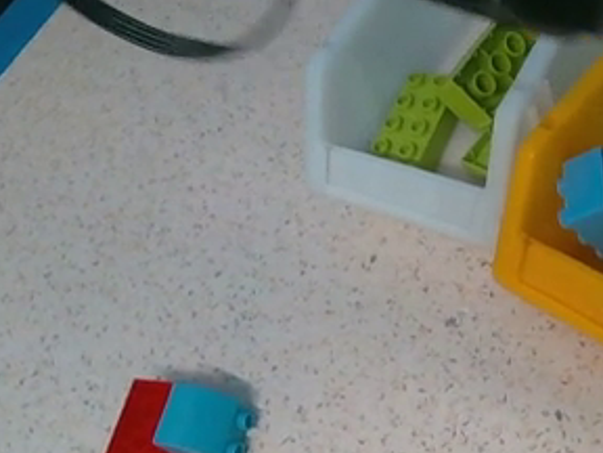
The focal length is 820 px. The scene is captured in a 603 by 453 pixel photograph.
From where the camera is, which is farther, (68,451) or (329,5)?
(329,5)

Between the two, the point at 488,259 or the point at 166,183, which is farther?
the point at 166,183

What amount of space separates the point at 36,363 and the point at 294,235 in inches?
6.72

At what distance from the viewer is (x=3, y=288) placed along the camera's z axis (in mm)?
551

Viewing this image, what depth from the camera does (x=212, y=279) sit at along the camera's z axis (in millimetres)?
480

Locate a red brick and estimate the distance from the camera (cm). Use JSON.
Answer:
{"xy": [137, 447], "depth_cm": 40.7}

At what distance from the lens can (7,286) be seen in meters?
0.55

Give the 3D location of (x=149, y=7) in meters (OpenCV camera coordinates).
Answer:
(-0.112, -0.163, 0.664)

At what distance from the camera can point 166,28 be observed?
639 mm

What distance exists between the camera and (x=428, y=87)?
0.46 metres

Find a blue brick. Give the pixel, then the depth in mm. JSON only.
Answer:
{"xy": [202, 422], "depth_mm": 397}

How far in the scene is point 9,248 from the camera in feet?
1.88

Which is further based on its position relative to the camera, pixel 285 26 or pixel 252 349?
pixel 285 26

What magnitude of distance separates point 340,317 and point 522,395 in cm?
10.9

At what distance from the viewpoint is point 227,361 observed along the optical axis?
1.450ft

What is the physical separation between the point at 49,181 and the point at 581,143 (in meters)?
0.38

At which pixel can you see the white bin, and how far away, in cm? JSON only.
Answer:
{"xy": [382, 177], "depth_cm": 41.3}

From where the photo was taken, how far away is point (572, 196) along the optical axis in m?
0.33

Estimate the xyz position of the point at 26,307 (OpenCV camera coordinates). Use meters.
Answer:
(-0.168, 0.051, 0.532)

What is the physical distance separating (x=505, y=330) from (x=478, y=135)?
117mm
